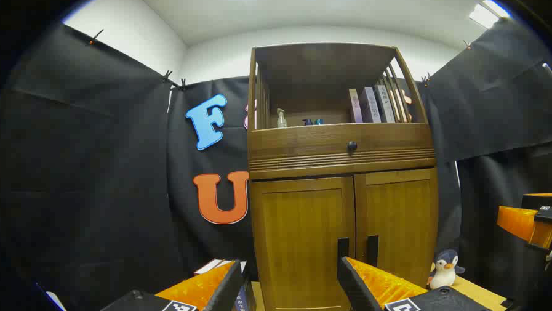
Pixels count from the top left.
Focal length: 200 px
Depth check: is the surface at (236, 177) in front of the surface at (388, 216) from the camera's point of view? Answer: no
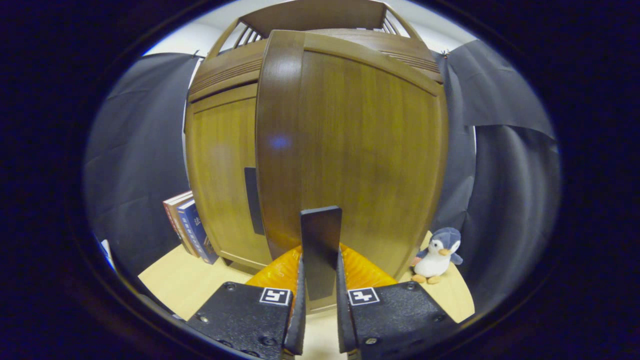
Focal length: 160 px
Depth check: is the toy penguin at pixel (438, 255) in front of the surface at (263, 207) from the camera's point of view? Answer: no
